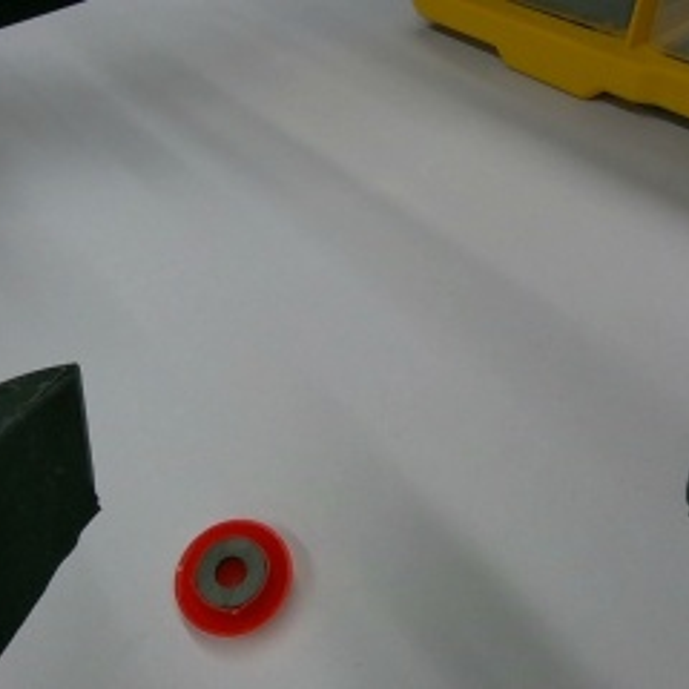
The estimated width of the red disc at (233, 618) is 3 cm.
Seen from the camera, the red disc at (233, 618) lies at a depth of 15 cm.
